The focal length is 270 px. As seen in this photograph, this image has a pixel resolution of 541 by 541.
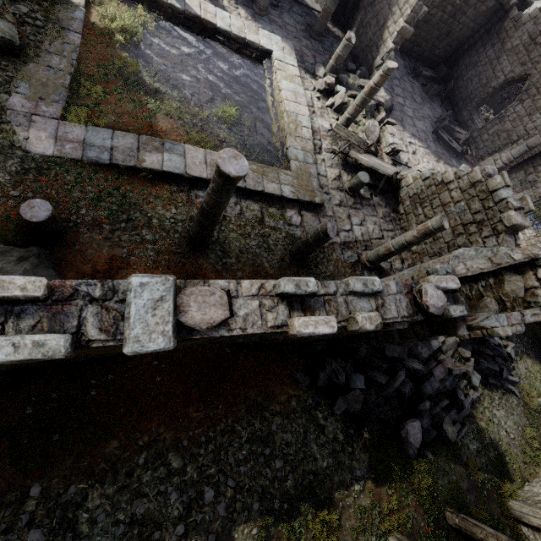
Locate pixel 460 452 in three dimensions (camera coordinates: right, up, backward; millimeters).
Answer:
(6457, -6198, -9203)

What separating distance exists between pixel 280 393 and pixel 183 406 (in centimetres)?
257

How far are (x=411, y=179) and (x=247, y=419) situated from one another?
39.6 feet

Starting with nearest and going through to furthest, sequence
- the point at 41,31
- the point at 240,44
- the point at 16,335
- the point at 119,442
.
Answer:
the point at 16,335
the point at 119,442
the point at 41,31
the point at 240,44

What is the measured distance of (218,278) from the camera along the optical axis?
7980 millimetres

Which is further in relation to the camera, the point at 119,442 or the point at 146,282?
the point at 119,442

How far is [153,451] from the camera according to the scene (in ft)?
18.7

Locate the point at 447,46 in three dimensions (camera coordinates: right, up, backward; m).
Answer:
(12.83, 16.26, -19.59)

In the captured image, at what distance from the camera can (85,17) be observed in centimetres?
938

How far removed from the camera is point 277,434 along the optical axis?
695 cm

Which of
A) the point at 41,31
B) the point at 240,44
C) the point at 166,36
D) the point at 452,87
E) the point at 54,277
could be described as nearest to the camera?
the point at 54,277

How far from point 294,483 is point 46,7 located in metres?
15.9

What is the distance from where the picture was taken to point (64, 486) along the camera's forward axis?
4949 mm

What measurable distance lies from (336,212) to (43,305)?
10.4 metres

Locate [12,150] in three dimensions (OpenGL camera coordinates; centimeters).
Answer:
(-655, 303, -686)

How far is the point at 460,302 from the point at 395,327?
167 centimetres

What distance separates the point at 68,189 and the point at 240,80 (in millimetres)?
9023

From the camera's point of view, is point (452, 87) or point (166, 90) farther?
point (452, 87)

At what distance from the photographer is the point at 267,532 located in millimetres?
6023

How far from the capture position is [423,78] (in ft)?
65.4

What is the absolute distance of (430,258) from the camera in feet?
38.0

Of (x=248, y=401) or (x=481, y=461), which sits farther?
(x=481, y=461)

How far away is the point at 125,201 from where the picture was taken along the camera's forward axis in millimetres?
7605
